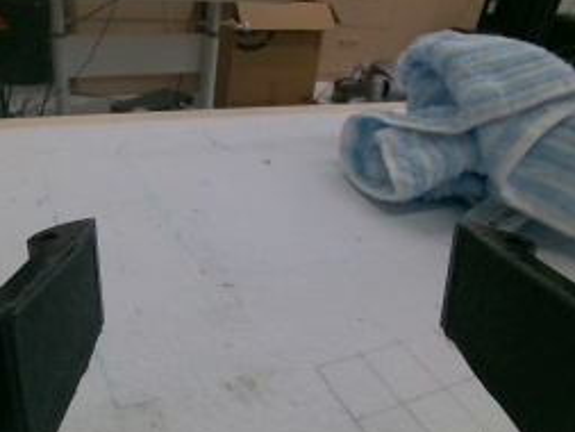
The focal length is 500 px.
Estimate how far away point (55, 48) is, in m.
1.707
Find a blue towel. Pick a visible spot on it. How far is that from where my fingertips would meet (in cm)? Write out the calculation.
Where the fingertips would meet: at (267, 260), depth ≈ 11.4 cm
Blue towel: at (530, 137), depth ≈ 26.6 cm
Ahead = object depth - fingertip depth = 26.6 - 11.4 = 15.2 cm
Right of the fingertips ≈ 15.6 cm
Down from the fingertips ≈ -5.6 cm
Distance = √(ahead² + right² + down²) = √(15.2² + 15.6² + (-5.6)²) = 22.5 cm
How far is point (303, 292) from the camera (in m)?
0.217
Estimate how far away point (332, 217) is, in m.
0.279
